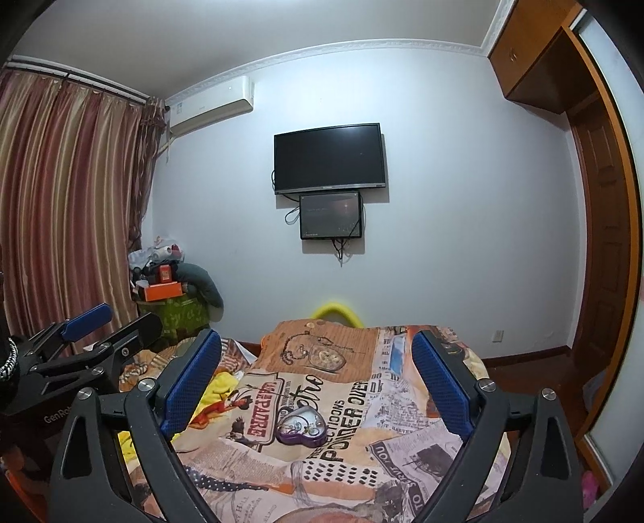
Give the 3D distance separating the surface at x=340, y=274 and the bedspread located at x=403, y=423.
1.24m
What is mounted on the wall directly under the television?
A dark, flat rectangular box is mounted just under the television.
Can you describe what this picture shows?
It shows a bedroom with a newspaper-print bedspread on the bed, a wall-mounted TV, an air conditioner, striped curtains and a wooden door, with black and blue robot grippers in the foreground.
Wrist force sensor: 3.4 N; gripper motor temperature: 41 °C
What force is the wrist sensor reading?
The wrist force sensor is reading 3.4 N.
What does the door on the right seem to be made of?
Brown wood
